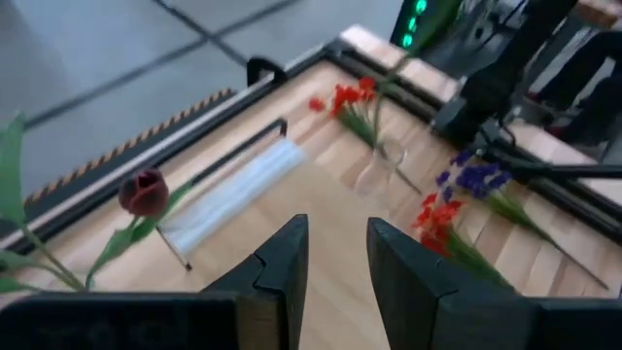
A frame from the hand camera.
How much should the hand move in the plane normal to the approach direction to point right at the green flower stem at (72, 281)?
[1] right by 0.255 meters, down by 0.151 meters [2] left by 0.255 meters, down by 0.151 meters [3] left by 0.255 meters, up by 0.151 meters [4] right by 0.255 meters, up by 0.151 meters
2
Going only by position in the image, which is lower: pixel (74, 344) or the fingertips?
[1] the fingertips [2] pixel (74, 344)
2
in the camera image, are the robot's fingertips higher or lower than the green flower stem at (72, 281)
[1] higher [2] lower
1
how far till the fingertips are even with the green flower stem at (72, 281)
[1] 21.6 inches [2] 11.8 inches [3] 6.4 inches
3
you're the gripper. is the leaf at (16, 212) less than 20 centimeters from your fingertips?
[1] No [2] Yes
1
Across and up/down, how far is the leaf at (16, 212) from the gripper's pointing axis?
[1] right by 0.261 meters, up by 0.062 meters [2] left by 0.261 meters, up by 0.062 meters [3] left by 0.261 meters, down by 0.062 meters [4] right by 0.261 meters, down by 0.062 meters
3
